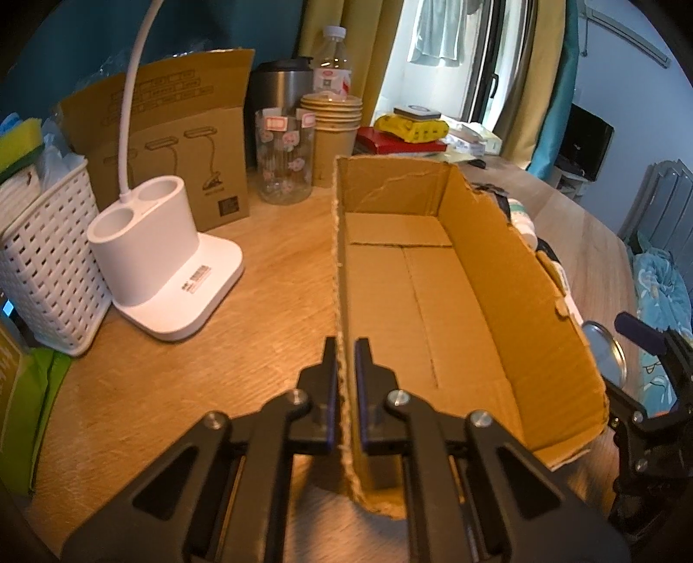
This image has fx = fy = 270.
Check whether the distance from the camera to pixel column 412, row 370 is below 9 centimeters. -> no
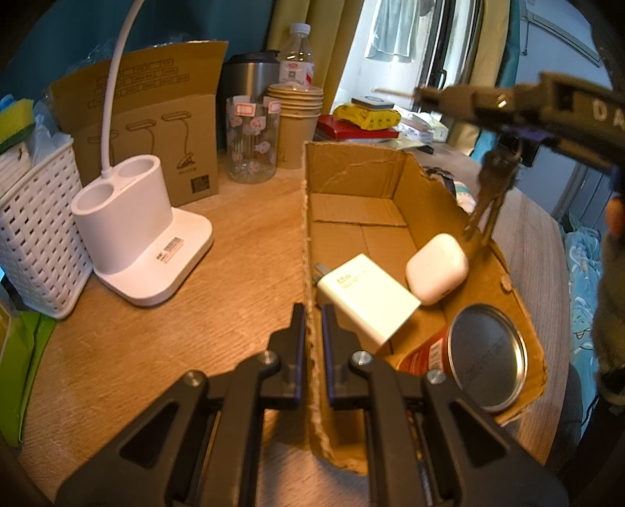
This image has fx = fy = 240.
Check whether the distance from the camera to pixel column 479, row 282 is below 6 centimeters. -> no
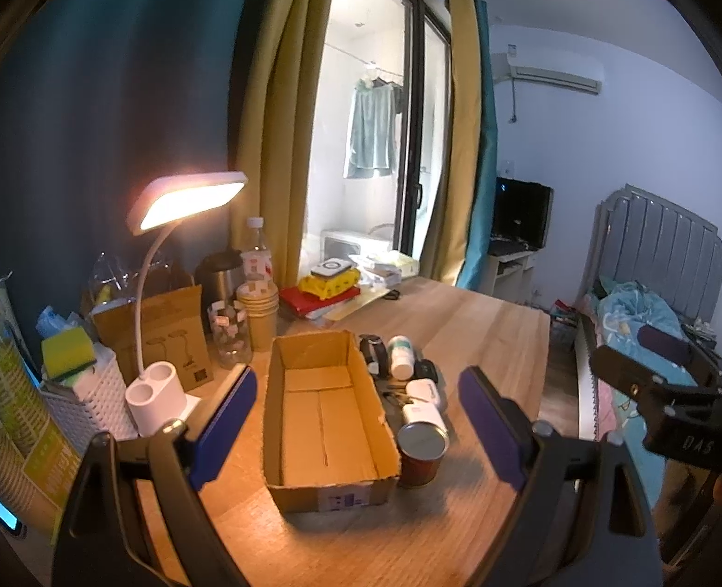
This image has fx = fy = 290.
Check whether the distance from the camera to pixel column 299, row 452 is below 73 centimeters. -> yes
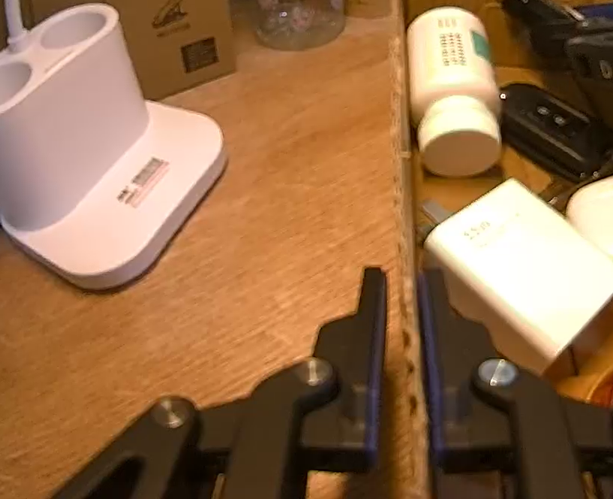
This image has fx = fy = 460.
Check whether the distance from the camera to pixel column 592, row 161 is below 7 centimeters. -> no
